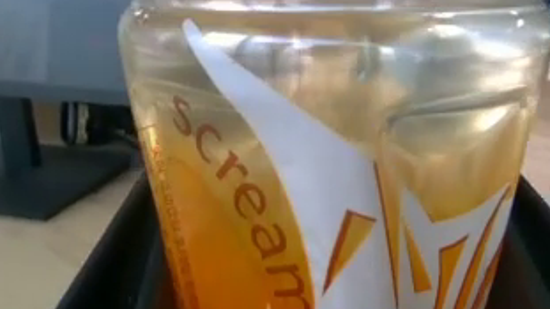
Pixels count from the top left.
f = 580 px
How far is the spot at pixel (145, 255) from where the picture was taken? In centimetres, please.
9.6
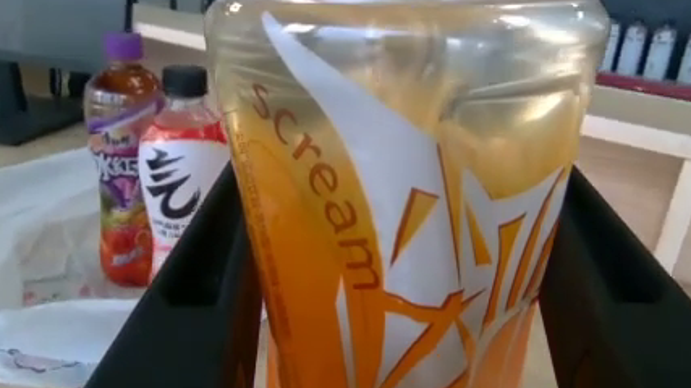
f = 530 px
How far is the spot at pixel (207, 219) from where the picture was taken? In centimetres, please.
9.8
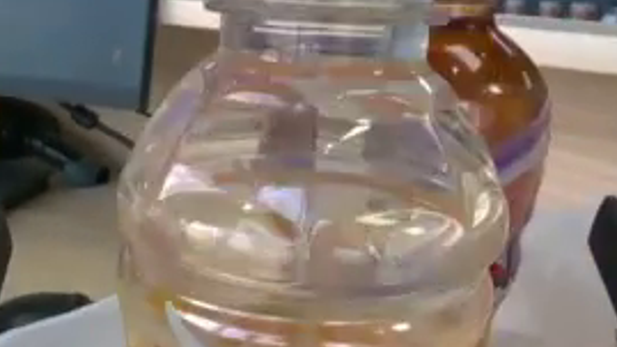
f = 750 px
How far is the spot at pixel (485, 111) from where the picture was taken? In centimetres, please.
18.8
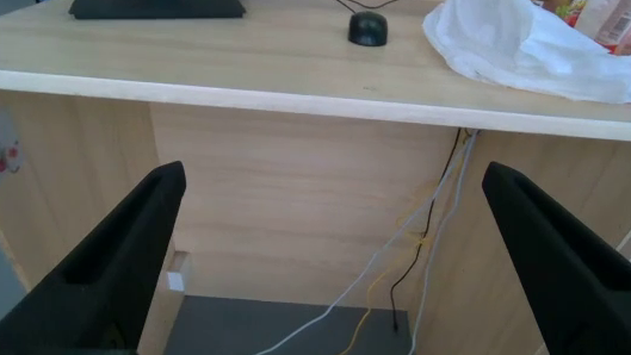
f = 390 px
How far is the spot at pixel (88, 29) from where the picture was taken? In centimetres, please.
46.1
